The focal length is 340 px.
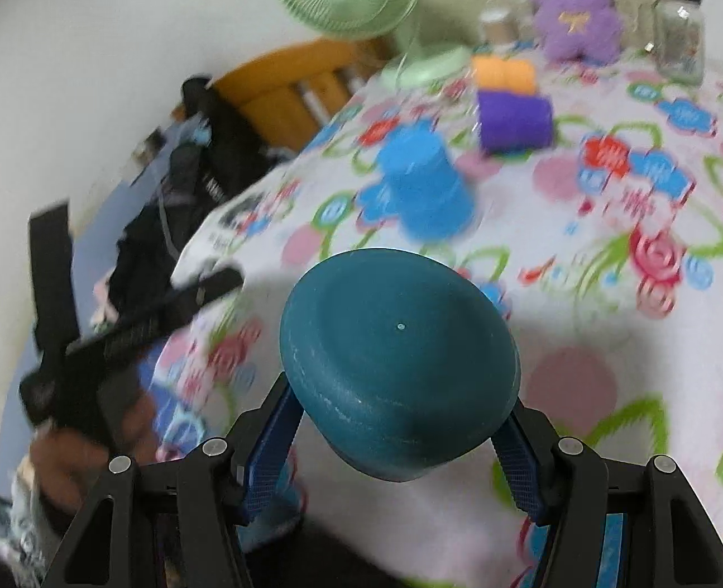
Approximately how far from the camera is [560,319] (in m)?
0.196

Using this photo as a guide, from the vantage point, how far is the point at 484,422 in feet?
0.245

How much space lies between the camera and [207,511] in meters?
0.054

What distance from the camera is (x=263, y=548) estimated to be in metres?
0.197

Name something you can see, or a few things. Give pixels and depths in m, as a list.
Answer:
- teal cup [398,355]: 0.081 m
- floral table [646,311]: 0.166 m

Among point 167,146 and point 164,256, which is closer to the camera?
point 164,256

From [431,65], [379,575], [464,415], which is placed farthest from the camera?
[431,65]

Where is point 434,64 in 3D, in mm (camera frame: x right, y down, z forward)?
(109, -371, 458)

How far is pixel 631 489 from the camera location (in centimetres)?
5.3

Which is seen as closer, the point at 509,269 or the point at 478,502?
the point at 478,502

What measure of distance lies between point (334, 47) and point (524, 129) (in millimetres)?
554

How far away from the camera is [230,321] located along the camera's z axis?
353 mm

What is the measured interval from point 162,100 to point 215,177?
2.059 ft

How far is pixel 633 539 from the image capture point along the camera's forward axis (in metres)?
0.047

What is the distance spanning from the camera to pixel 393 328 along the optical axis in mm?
86

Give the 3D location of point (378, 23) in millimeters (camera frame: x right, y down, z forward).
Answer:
(15, -388, 382)

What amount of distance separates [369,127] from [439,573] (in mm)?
506

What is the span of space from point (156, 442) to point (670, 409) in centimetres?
31.3
